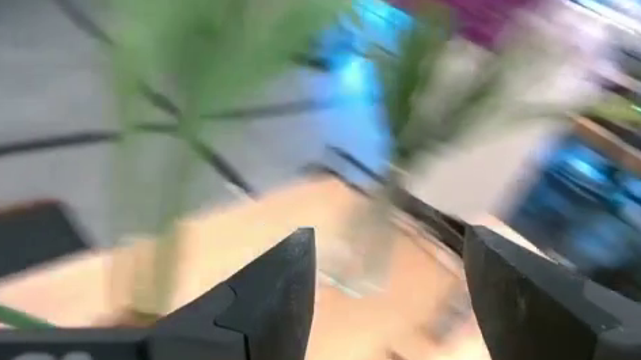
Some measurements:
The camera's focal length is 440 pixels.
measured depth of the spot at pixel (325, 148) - 258.4 centimetres
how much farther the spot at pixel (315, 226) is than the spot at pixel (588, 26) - 22.3 centimetres
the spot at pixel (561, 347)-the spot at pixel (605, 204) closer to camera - the spot at pixel (561, 347)
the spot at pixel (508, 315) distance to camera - 8.0 centimetres
